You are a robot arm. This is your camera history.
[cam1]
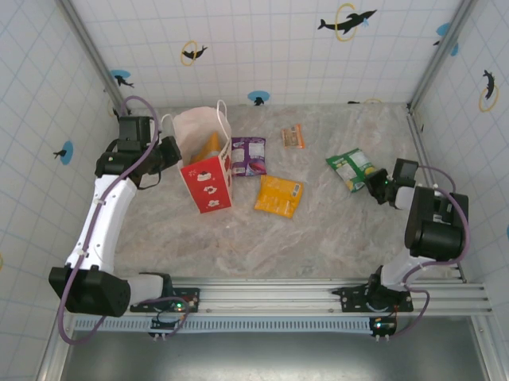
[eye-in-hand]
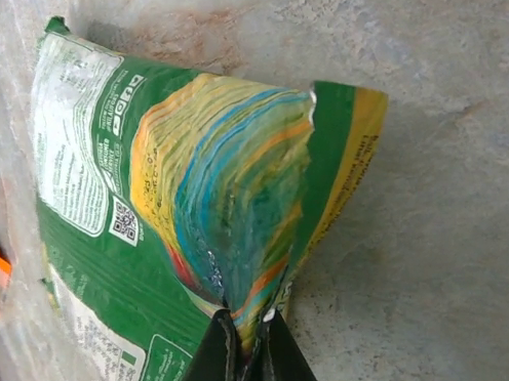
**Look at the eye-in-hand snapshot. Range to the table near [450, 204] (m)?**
about 0.079 m

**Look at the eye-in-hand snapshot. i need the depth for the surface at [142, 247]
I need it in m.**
about 0.109 m

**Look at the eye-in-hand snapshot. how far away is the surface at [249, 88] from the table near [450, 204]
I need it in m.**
about 0.047 m

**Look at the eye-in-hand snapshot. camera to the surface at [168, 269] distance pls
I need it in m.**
about 0.104 m

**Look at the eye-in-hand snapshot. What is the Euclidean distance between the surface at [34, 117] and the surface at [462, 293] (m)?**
about 0.138 m

